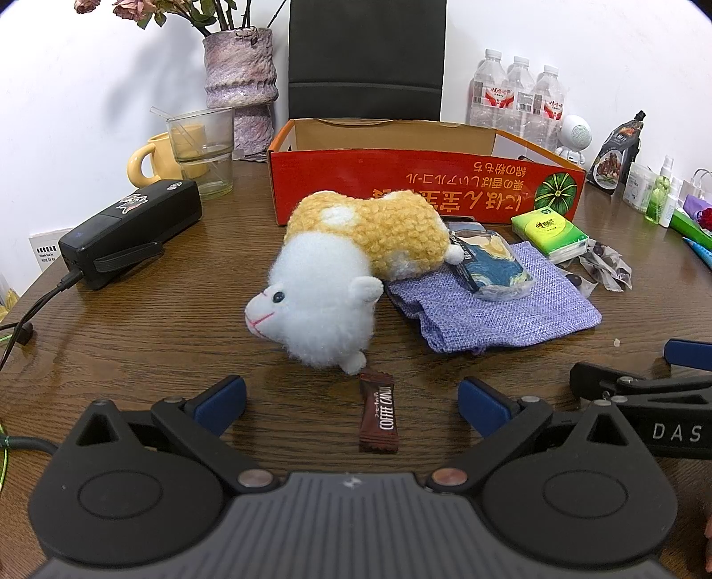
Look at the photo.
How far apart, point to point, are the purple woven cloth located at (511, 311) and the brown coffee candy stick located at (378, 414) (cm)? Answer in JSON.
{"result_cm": 10.5}

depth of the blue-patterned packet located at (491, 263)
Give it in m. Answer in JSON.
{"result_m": 0.206}

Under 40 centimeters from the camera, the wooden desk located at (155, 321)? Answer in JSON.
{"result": true}

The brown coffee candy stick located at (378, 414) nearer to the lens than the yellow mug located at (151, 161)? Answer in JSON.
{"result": true}

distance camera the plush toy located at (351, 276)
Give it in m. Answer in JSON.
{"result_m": 0.152}

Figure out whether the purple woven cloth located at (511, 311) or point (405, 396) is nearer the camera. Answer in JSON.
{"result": "point (405, 396)"}

